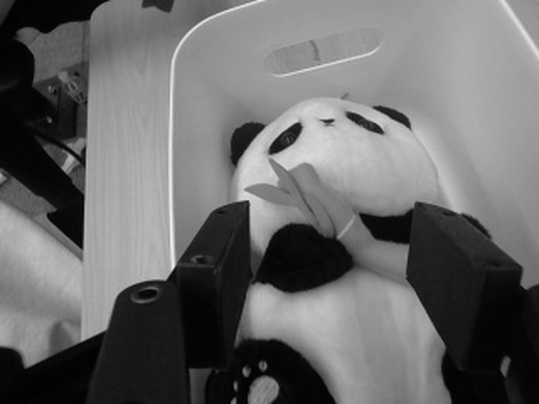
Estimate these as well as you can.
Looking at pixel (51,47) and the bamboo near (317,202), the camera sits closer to the bamboo near (317,202).
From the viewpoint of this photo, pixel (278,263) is 185 mm away.
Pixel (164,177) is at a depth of 366 mm.
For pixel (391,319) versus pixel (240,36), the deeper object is pixel (240,36).
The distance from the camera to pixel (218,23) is 221 mm.
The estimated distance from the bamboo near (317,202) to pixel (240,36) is 129 mm.
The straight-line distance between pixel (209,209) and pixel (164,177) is 163 mm.
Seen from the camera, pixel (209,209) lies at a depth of 221 mm.
